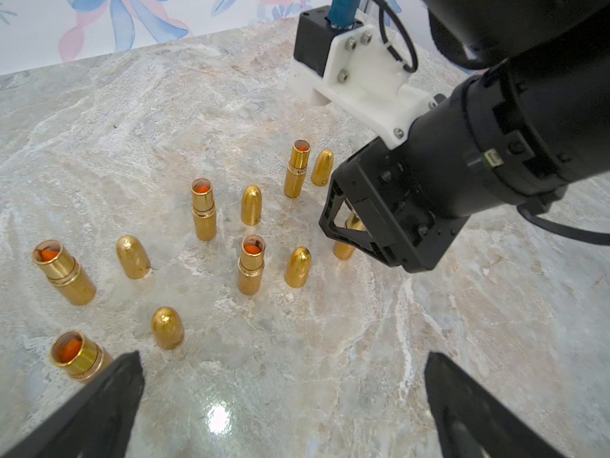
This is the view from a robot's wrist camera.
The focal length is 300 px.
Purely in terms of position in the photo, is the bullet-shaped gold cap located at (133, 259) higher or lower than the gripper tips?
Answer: higher
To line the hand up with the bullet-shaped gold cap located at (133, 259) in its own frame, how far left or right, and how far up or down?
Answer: 11.3 centimeters to the left, then 5.7 centimeters down
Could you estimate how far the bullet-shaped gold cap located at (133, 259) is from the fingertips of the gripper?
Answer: 17.4 centimeters
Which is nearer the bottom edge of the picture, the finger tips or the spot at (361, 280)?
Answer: the finger tips
